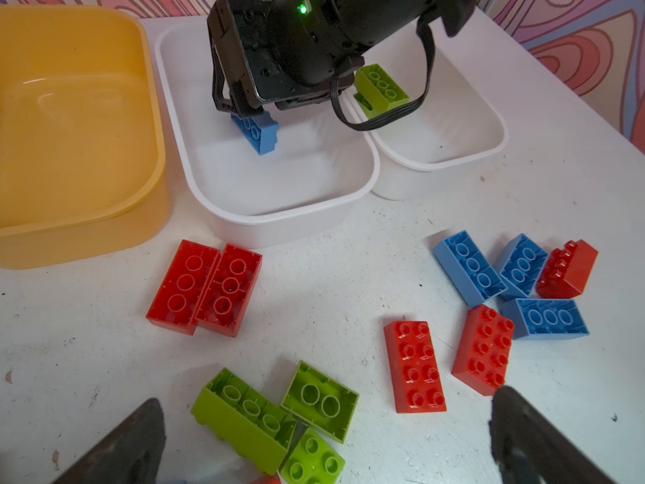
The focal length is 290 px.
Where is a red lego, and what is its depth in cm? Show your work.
Position in the image: (414, 370)
Edges: (391, 371), (436, 364)
Span in the image = √((436 − 391)² + (371 − 364)²) = 46 px
True span ≈ 3.6 cm
Depth = focal length × true span / span in the image = 290 × 3.6 / 46 = 22.7 cm
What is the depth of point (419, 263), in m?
0.293
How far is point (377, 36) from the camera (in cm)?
16.4
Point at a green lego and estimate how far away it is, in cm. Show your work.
Position in the image: (248, 422)
Edges: (202, 390), (288, 451)
Span in the image = √((288 − 202)² + (451 − 390)²) = 105 px
True span ≈ 6.3 cm
Depth = focal length × true span / span in the image = 290 × 6.3 / 105 = 17.4 cm
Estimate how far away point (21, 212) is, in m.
0.247
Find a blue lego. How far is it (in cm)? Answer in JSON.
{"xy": [548, 320], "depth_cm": 27.0}
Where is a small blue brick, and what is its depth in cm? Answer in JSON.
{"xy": [474, 277], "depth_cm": 27.6}
